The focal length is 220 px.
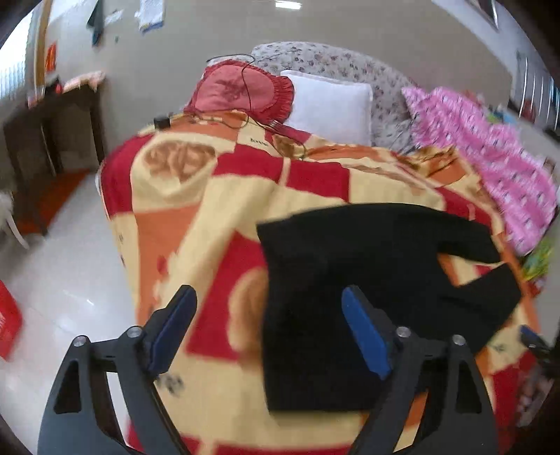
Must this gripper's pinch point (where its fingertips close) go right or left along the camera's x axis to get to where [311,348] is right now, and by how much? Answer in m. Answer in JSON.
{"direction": "right", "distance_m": 0.037}

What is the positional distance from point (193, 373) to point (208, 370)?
0.015 meters

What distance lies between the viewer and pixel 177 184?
414 millimetres

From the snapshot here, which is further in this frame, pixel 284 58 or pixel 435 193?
pixel 284 58

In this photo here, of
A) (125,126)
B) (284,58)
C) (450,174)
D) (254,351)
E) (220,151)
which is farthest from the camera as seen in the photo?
(125,126)

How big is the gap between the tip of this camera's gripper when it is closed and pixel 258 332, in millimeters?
94

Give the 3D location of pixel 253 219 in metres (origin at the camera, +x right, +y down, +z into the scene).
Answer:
(-0.021, -0.013, 0.294)

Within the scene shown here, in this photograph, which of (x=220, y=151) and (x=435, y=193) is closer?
(x=435, y=193)

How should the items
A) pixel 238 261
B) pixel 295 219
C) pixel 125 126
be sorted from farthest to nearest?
pixel 125 126 > pixel 295 219 > pixel 238 261

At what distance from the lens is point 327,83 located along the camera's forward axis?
0.717 m

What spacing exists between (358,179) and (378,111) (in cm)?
75.6

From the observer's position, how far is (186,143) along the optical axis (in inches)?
18.87

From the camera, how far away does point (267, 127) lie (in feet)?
2.319

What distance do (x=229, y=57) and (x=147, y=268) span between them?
3.119 feet

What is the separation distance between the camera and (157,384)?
140 mm

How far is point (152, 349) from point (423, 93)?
4.318ft

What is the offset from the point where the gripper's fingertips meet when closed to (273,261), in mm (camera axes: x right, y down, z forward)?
(5, 2, 111)

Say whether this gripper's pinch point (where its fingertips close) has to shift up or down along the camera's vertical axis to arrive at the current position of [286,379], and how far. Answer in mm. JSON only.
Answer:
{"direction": "down", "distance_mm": 88}

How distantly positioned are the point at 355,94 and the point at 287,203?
0.731m

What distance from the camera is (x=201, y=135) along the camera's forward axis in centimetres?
54.5

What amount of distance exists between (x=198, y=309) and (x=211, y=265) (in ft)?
0.183

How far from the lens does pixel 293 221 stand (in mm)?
287

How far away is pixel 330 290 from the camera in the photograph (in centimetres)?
20.6

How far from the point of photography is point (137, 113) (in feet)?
3.727

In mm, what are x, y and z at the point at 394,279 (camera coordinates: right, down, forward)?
(154, 61, 226)

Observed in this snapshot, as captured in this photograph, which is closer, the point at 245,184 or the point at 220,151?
the point at 245,184

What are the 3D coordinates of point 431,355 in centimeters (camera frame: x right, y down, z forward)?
(5.8, 4.5, 5.0)
